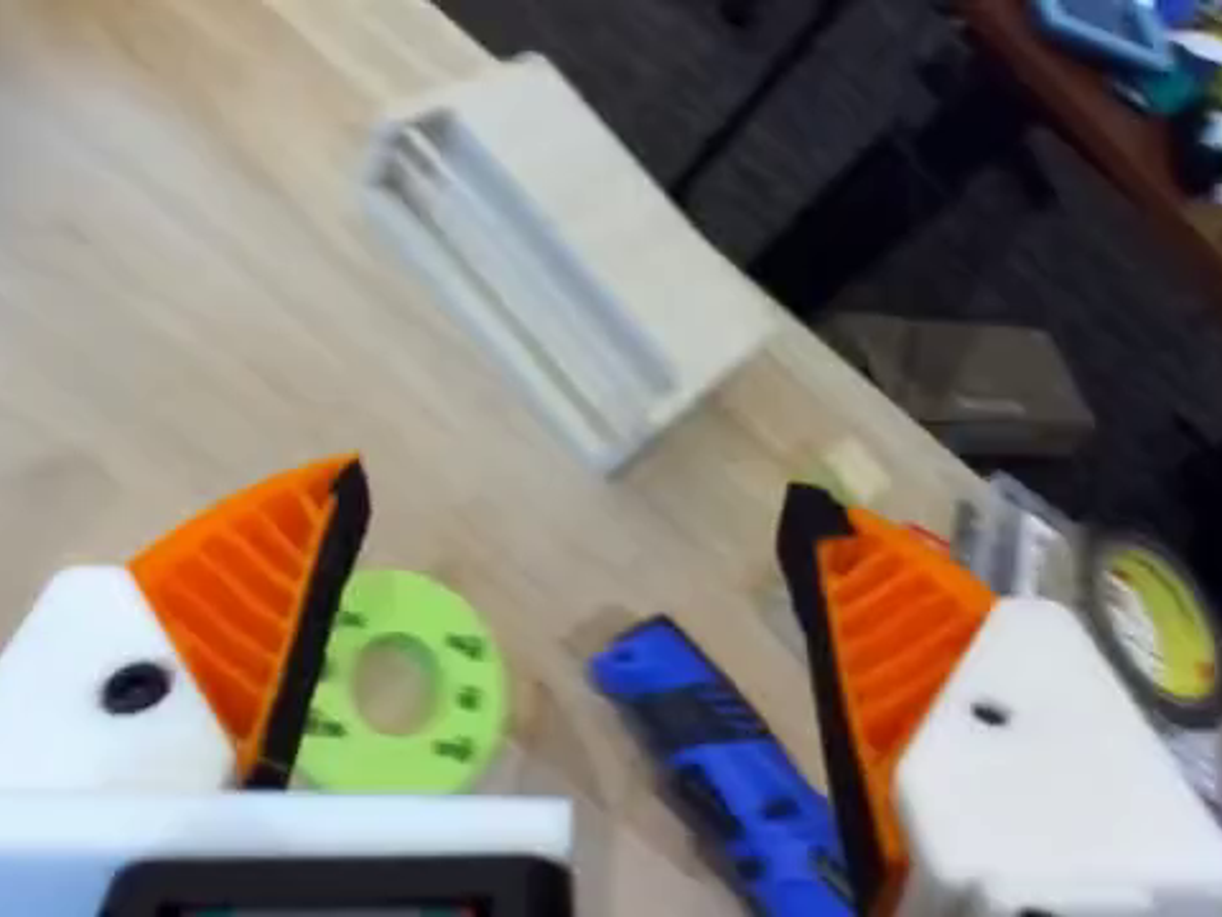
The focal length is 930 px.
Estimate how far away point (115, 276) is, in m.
0.382
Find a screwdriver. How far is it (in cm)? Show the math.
Pixel: (729, 760)
Endpoints: (681, 812), (781, 746)
Size in pixels = sqrt((781 - 681)**2 + (812 - 746)**2) = 120 px
Actual size ~ 5.0 cm
Depth = focal length * actual size / size in pixels = 930 * 5.0 / 120 = 38.8 cm
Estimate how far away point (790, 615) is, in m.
0.445
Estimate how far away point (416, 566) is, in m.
0.387
